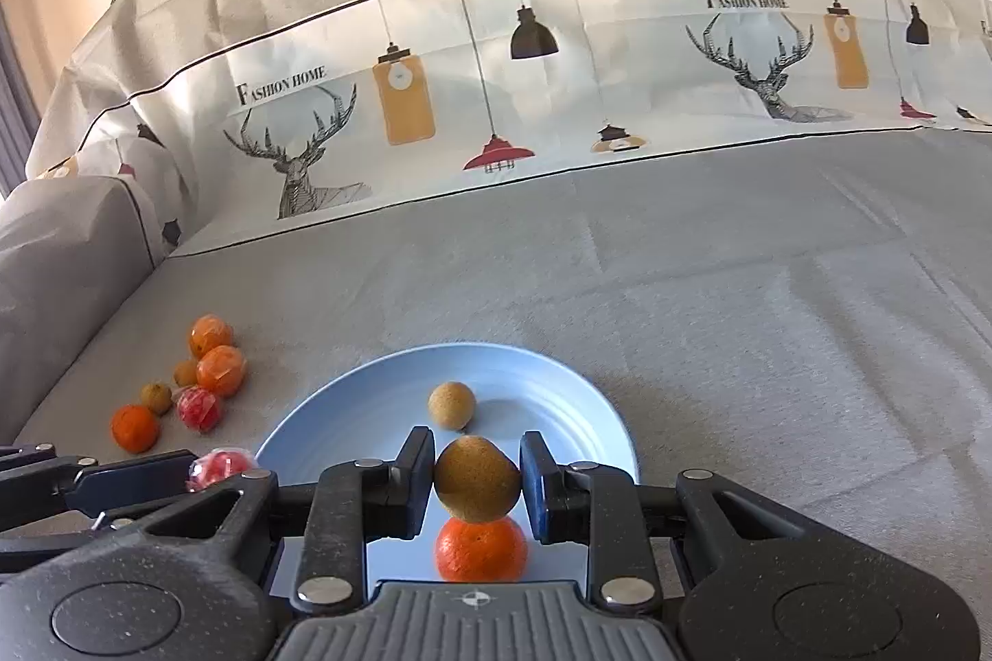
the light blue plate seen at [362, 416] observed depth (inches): 11.6
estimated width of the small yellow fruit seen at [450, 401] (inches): 1.0
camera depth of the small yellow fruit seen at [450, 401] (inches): 10.7
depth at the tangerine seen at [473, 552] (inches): 7.5
